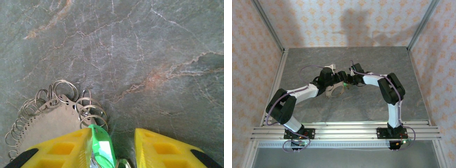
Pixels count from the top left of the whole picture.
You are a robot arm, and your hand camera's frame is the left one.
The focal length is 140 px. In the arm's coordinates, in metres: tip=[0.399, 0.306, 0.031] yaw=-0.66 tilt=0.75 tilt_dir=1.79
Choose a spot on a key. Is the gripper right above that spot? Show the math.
Key: pixel (102, 143)
Going straight down, the gripper lands at: (121, 130)
Gap right in the picture ≈ -0.012 m
Gap up in the picture ≈ -0.011 m
Picture right, in the arm's axes = (cos(yaw), sin(yaw)) = (cos(-0.66), sin(-0.66)) = (0.790, -0.613)
Picture up, in the arm's axes = (-sin(yaw), cos(yaw)) = (0.613, 0.790)
Move = gap right × picture right + gap up × picture up = -0.012 × (0.790, -0.613) + (-0.011) × (0.613, 0.790) = (-0.016, -0.001) m
New position = tip + move = (0.399, 0.306) + (-0.016, -0.001) = (0.383, 0.305) m
Distance to move = √((-0.016)² + (-0.001)²) = 0.016 m
Lined up (within 0.02 m)? 0.016 < 0.02, so yes
